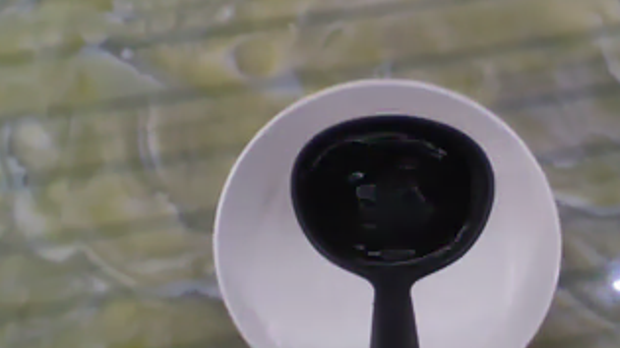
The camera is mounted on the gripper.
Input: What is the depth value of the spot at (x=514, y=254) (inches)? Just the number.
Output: 19.7
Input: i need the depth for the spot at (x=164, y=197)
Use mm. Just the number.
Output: 556
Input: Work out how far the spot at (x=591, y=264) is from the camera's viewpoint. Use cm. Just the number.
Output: 54.0
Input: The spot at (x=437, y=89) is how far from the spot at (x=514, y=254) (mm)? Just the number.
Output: 105
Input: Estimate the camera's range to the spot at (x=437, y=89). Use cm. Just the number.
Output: 48.6
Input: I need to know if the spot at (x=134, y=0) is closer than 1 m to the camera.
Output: yes
